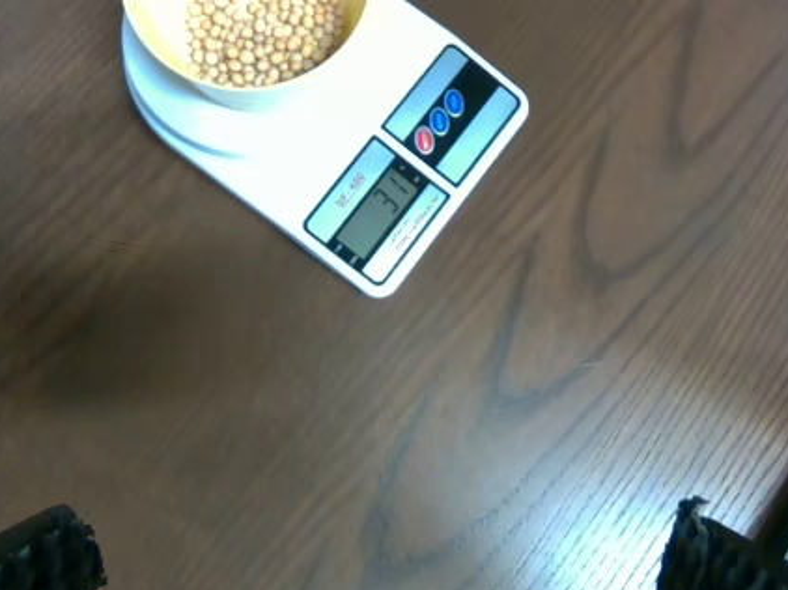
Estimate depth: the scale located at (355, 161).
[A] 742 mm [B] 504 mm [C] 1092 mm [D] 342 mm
D
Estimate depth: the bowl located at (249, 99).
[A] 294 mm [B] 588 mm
A
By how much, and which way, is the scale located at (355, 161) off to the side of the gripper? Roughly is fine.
left 17 mm
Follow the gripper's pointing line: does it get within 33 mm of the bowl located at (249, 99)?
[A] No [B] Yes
A
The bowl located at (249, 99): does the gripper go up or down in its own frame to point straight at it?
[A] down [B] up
B
